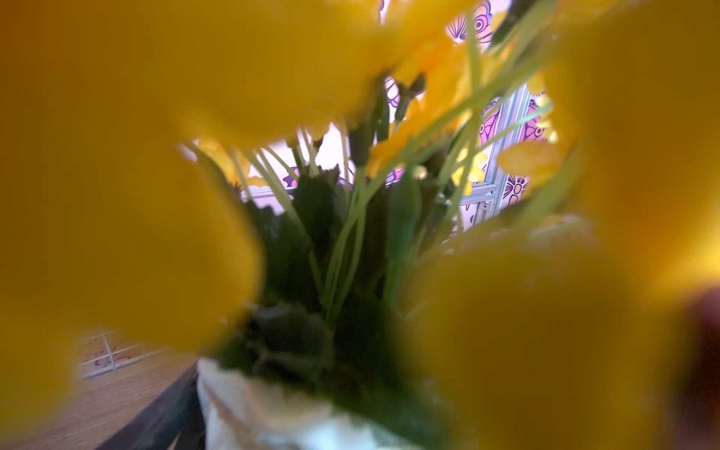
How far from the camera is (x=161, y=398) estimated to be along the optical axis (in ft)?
0.215

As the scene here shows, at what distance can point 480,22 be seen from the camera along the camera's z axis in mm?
81

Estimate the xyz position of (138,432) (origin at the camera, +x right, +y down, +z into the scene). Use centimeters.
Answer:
(-4.8, 4.6, 5.8)

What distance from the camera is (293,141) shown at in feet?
0.250

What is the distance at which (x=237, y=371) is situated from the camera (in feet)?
0.212

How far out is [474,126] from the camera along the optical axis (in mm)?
74

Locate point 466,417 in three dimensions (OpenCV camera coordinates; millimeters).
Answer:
(31, 48, 65)

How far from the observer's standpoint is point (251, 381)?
0.064 m

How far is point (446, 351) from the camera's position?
0.214ft

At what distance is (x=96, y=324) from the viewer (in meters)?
0.069

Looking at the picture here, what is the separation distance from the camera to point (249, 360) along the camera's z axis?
2.59 inches

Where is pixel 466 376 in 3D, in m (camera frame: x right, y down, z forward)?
(0.030, 0.037, 0.063)
